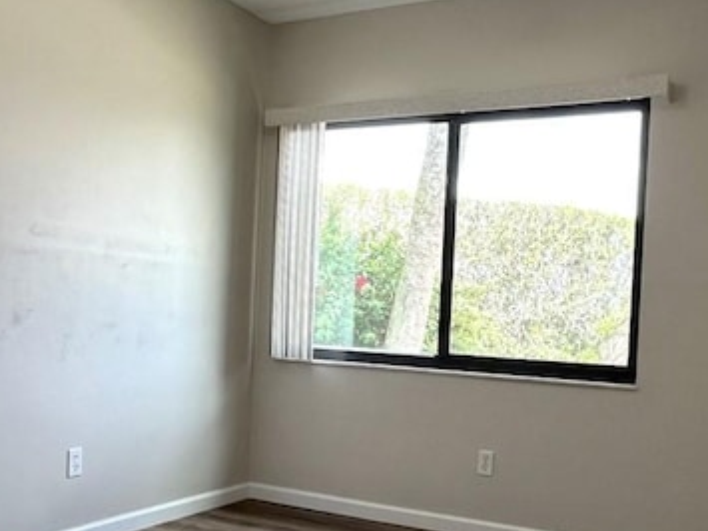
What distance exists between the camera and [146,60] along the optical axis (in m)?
3.77

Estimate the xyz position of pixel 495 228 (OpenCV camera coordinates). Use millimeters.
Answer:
(677, -172, 3936)

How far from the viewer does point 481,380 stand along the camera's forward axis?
3858mm

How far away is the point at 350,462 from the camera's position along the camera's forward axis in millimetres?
4158

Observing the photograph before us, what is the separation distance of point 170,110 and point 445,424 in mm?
1977

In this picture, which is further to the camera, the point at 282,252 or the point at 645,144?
the point at 282,252

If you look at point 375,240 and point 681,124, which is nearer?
point 681,124

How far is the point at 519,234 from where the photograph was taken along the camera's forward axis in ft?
12.7

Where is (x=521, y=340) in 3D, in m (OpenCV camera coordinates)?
(0.79, 0.36, 3.84)

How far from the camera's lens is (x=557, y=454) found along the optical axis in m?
3.65

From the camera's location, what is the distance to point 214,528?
12.4ft

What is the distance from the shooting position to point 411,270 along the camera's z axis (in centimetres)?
416

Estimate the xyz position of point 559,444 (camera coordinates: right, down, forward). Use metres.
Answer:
(0.93, 0.81, 3.65)

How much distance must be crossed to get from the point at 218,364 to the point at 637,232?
7.06ft

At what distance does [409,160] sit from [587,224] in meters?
0.97

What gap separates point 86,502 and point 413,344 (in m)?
1.71

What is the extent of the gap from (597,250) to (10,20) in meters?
2.58

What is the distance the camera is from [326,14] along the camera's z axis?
4.41 meters

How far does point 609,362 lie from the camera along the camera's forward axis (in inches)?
143

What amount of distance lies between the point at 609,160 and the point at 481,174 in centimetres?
60
